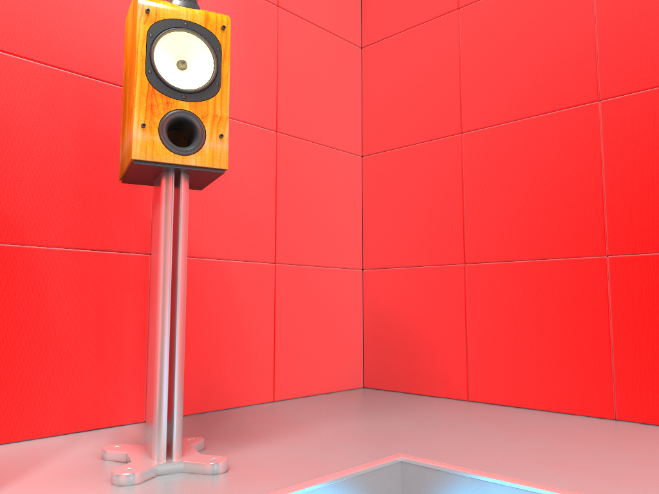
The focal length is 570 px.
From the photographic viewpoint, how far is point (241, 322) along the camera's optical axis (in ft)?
6.48

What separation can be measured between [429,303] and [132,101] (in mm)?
1399

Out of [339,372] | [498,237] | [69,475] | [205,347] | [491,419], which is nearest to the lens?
[69,475]

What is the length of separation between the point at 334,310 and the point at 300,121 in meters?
0.77

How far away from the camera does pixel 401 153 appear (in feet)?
7.78

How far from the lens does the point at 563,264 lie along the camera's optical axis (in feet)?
6.14

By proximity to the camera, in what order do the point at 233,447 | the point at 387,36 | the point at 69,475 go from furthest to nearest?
the point at 387,36 > the point at 233,447 > the point at 69,475

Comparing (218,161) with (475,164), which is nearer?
(218,161)

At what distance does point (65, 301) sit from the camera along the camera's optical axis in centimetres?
155

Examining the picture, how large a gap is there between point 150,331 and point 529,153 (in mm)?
1398

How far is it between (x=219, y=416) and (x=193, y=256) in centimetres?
51

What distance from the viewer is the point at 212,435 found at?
4.99 feet

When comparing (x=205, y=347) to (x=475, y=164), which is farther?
(x=475, y=164)

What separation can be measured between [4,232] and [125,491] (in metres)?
0.77

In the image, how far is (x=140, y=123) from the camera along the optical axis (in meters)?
1.18

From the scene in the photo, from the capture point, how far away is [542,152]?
6.40 ft

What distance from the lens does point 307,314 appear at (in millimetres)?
2210

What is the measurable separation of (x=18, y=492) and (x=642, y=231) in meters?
1.73

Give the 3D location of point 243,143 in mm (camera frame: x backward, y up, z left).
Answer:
(-2040, 369, 307)

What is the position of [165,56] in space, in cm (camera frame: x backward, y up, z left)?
(-123, 41, 36)

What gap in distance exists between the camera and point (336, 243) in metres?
2.35

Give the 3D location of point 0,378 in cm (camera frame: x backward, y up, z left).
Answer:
(-143, -33, 82)
